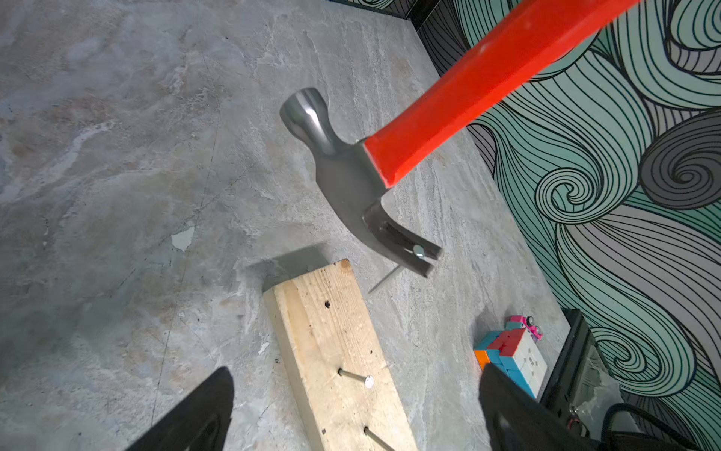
Side of the plank with respect to the end effector: left or right?

left

In this image, is the nail at (x=366, y=379) less than 80 mm from the tips of the fingers? Answer yes or no.

No

gripper pushed 180 mm where it points... still short of the plank? Answer yes or no.

No

